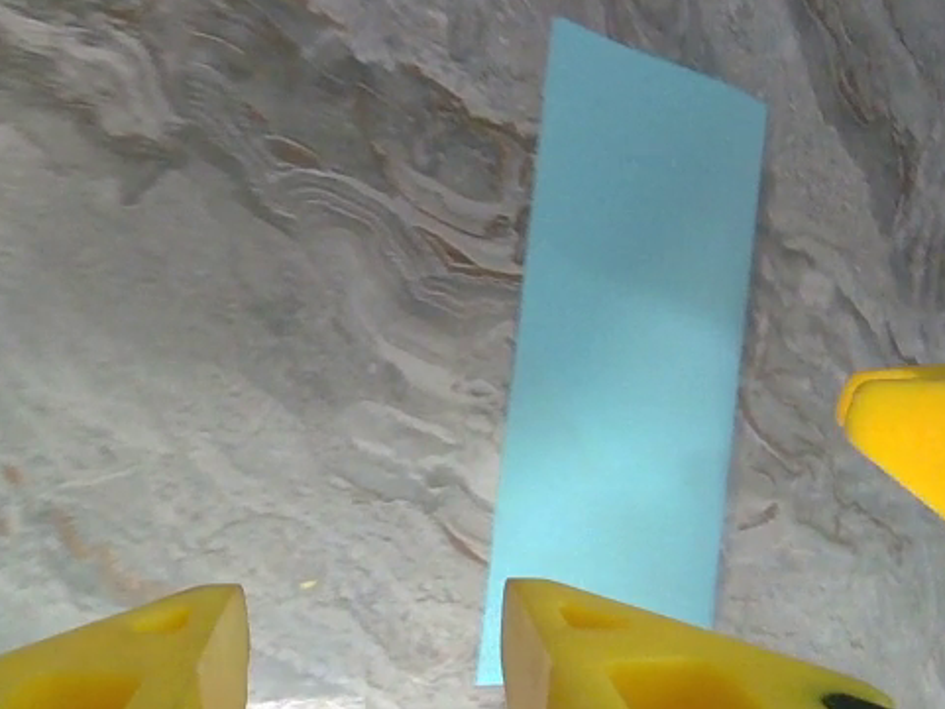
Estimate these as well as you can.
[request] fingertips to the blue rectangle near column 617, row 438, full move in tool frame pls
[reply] 3.1 inches to the right, then 2.6 inches down, then 5.5 inches forward
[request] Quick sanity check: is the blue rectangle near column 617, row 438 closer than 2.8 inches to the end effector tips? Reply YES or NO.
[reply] NO
